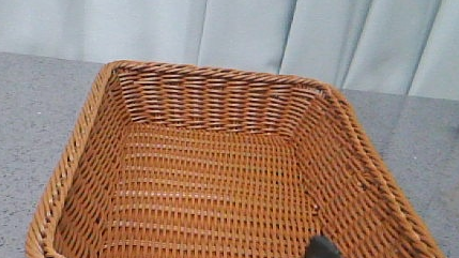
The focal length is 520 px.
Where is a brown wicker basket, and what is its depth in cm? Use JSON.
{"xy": [197, 179], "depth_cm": 46.5}
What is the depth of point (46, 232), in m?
0.290
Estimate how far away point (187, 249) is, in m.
0.381
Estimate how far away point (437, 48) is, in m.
0.716
